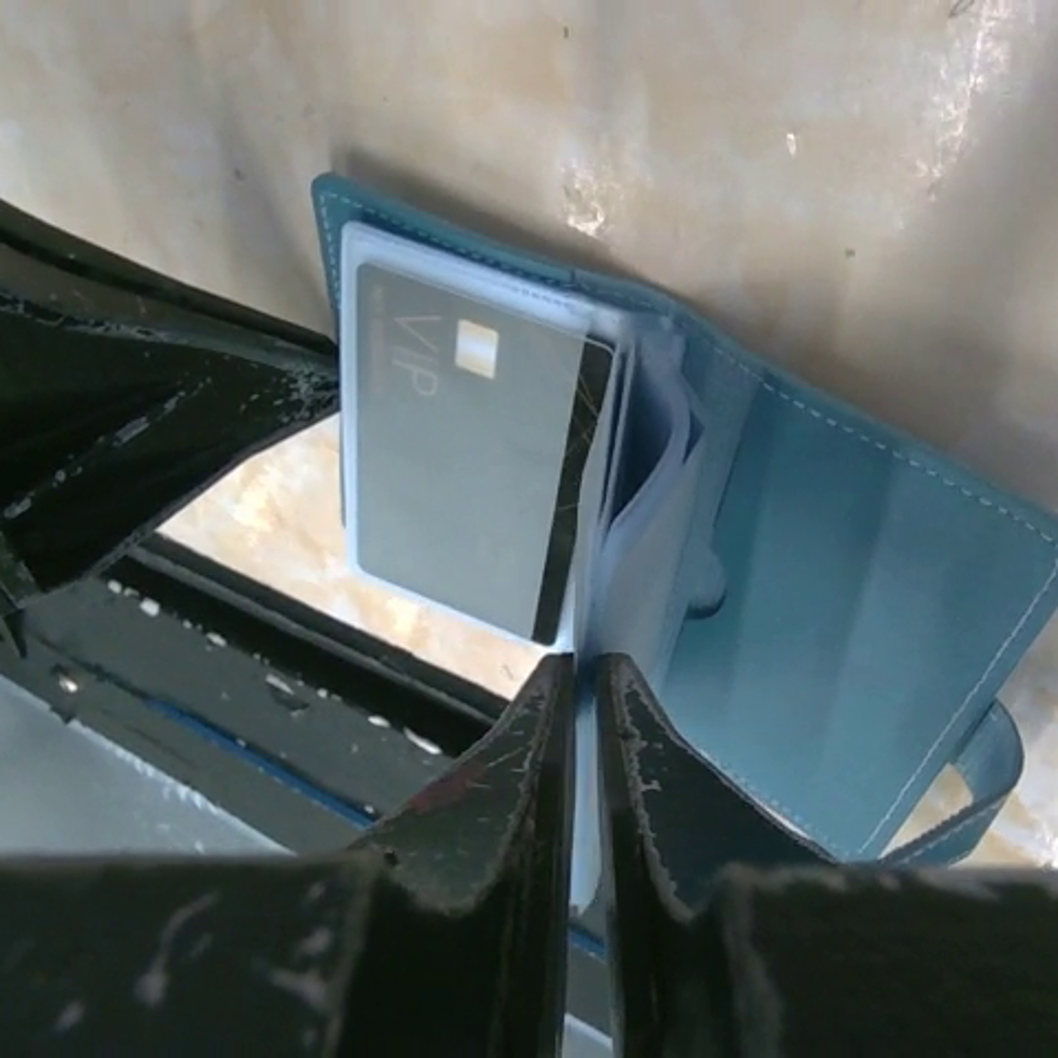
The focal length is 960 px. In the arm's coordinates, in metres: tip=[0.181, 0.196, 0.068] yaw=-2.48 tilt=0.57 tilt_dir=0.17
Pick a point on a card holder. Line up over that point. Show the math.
Card holder: at (829, 583)
Going straight down, the gripper lands at: (714, 516)
Gap right in the image ≈ 0.023 m
Gap up in the image ≈ -0.009 m
Image right, in the arm's axes = (cos(yaw), sin(yaw)) = (cos(-2.48), sin(-2.48)) = (-0.789, -0.614)
Image up, in the arm's axes = (-sin(yaw), cos(yaw)) = (0.614, -0.789)
Move = gap right * image right + gap up * image up = 0.023 * (-0.789, -0.614) + (-0.009) * (0.614, -0.789) = (-0.024, -0.007) m
Goal = tip + move = (0.181, 0.196) + (-0.024, -0.007) = (0.157, 0.189) m
Length of the move = sqrt((-0.024)^2 + (-0.007)^2) = 0.025 m
Lined up already (within 0.02 m)? 0.025 >= 0.02, so no
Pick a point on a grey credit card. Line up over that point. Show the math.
Grey credit card: at (479, 384)
Going straight down, the gripper lands at: (714, 516)
Gap right in the image ≈ -0.051 m
Gap up in the image ≈ 0.017 m
Image right, in the arm's axes = (cos(yaw), sin(yaw)) = (cos(-2.48), sin(-2.48)) = (-0.789, -0.614)
Image up, in the arm's axes = (-sin(yaw), cos(yaw)) = (0.614, -0.789)
Move = gap right * image right + gap up * image up = -0.051 * (-0.789, -0.614) + 0.017 * (0.614, -0.789) = (0.051, 0.018) m
Goal = tip + move = (0.181, 0.196) + (0.051, 0.018) = (0.232, 0.214) m
Length of the move = sqrt(0.051^2 + 0.018^2) = 0.054 m
Lined up already (within 0.02 m)? 0.054 >= 0.02, so no
